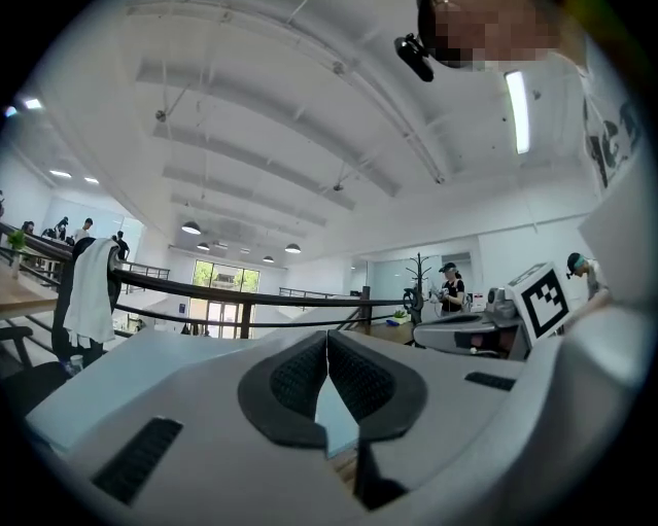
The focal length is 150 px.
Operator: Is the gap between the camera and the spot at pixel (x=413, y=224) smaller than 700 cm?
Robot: Yes
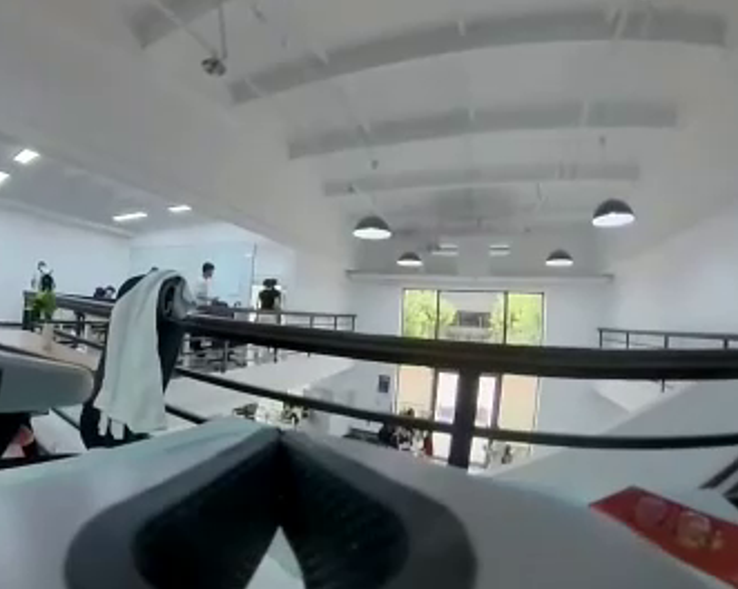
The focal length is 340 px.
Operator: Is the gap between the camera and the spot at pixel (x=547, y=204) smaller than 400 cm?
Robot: No
